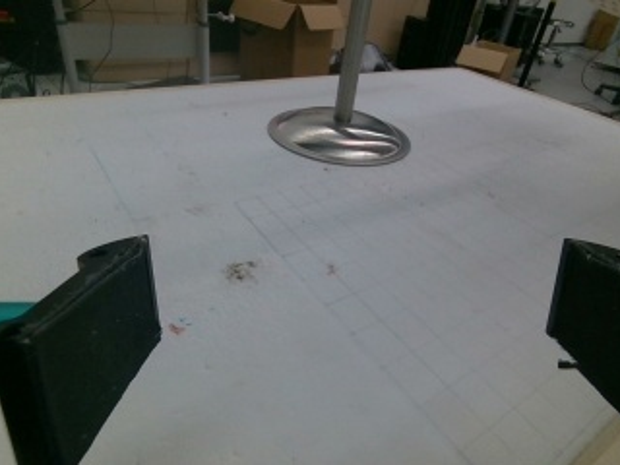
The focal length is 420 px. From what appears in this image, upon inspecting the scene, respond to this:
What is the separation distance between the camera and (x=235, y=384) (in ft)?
0.602

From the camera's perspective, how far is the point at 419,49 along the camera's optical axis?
2.637m

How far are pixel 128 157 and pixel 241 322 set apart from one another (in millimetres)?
205

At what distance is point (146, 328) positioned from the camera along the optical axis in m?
0.084

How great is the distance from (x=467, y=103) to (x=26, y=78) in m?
1.480

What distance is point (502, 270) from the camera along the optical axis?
0.279 meters

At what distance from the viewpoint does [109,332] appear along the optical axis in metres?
0.072

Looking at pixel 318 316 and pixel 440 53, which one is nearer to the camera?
pixel 318 316

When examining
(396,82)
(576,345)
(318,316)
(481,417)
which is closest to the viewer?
(576,345)

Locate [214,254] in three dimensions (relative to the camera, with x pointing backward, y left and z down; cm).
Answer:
(-25.5, 5.8, 1.4)

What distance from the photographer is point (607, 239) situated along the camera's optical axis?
1.087ft

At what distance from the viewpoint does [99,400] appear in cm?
6.9

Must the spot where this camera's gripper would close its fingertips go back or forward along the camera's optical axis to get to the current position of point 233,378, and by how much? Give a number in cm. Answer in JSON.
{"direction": "forward", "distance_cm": 7.3}

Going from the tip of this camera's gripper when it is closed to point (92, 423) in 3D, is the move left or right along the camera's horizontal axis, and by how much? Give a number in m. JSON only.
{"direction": "left", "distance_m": 0.045}

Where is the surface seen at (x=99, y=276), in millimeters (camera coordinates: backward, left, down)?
(-71, 36, 7)

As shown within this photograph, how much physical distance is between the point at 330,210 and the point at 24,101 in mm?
340

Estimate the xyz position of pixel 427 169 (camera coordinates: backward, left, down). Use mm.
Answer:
(-397, -111, -60)

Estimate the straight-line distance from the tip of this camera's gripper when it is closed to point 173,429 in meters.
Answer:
0.108

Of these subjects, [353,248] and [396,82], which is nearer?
[353,248]

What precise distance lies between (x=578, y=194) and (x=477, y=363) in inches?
10.51

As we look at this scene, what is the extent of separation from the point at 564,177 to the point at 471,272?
229 millimetres

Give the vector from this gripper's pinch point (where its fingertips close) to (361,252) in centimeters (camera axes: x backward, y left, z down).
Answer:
(-16.4, -2.3, 0.7)

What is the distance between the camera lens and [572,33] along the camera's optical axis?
12.058ft

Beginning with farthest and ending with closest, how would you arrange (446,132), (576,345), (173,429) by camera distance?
(446,132), (173,429), (576,345)

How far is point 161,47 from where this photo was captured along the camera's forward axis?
5.877 ft

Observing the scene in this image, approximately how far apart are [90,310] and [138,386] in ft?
0.417

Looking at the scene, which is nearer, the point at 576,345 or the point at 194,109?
the point at 576,345
